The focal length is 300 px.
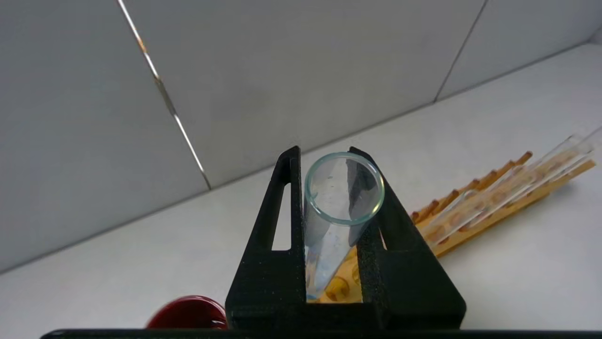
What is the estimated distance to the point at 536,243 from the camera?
38.2 cm

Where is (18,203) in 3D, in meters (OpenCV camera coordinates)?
(-0.279, 0.036, 0.300)

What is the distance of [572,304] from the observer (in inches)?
13.44

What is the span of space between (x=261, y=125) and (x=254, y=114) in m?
0.03

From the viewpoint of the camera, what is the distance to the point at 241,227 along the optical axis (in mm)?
399

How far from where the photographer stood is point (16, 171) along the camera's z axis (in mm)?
271

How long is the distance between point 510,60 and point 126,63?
595 mm

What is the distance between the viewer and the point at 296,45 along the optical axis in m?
0.30

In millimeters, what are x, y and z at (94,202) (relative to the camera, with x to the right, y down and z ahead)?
(-234, 40, 346)

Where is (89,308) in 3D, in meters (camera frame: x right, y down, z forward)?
(-0.241, 0.162, 0.346)

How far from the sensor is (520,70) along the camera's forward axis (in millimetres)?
571

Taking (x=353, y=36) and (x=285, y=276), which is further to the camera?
(x=353, y=36)

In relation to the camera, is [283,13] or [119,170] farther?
[119,170]

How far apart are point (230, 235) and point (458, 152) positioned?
1.177 ft

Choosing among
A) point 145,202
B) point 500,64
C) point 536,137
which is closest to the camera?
point 145,202

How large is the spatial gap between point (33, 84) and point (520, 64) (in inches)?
27.88

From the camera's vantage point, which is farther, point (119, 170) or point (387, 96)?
point (387, 96)

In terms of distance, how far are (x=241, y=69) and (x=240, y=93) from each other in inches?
1.17

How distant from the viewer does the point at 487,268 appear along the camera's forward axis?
36.6 cm

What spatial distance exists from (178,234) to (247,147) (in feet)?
0.48

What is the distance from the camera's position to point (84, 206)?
0.34m

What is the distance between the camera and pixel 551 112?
1.671 ft

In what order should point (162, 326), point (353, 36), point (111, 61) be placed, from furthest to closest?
1. point (353, 36)
2. point (162, 326)
3. point (111, 61)
